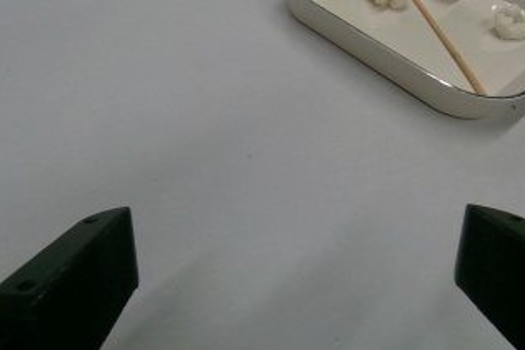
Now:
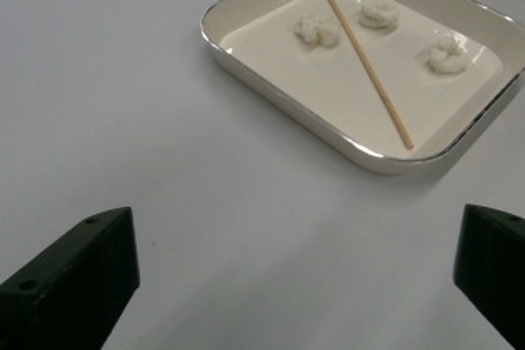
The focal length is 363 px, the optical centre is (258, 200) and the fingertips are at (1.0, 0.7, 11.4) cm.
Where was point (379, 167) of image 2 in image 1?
[455, 107]
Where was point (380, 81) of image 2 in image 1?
[448, 39]
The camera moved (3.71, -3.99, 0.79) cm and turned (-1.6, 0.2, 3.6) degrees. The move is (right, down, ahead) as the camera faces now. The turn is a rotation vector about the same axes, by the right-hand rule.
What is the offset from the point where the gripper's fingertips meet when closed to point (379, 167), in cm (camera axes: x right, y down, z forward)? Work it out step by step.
Match in image 1: (455, 107)
Lens distortion: small
Corrected for the turn = (455, 107) rotated by (1.6, -0.2, -3.6) degrees = (448, 84)
Disparity in y = 84 - 167 = -83 px
Pixels from centre = 84 - 200 = -116 px
Depth = (focal length * move down - pixels from centre * move ahead) / disparity = (363 * (-3.99) - (-116) * 0.79) / (-83) = (-1448.37 - (-91.64)) / (-83) = -1356.73 / (-83) = 16.3 cm
Right of the camera = (x - centre x) * depth / focal length = (379 - 258) * 16.3 / 363 = 5.4 cm
Down from the camera = (y - centre y) * depth / focal length = (167 - 200) * 16.3 / 363 = -1.5 cm
Offset = (right, down, depth) - fingertips = (5.4, -1.5, 16.3) - (1.0, 0.7, 11.4) = (4.4, -2.2, 4.9) cm
Between the fingers? no
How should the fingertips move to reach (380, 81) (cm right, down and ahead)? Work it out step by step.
Match in image 1: (448, 39)
Lens distortion: small
Corrected for the turn = (448, 39) rotated by (1.6, -0.2, -3.6) degrees = (438, 15)
Disparity in y = 15 - 81 = -66 px
Pixels from centre = 15 - 200 = -185 px
Depth = (focal length * move down - pixels from centre * move ahead) / disparity = (363 * (-3.99) - (-185) * 0.79) / (-66) = (-1448.37 - (-146.15)) / (-66) = -1302.22 / (-66) = 19.7 cm
Right of the camera = (x - centre x) * depth / focal length = (380 - 258) * 19.7 / 363 = 6.6 cm
Down from the camera = (y - centre y) * depth / focal length = (81 - 200) * 19.7 / 363 = -6.5 cm
Offset = (right, down, depth) - fingertips = (6.6, -6.5, 19.7) - (1.0, 0.7, 11.4) = (5.6, -7.2, 8.3) cm
Between the fingers? no
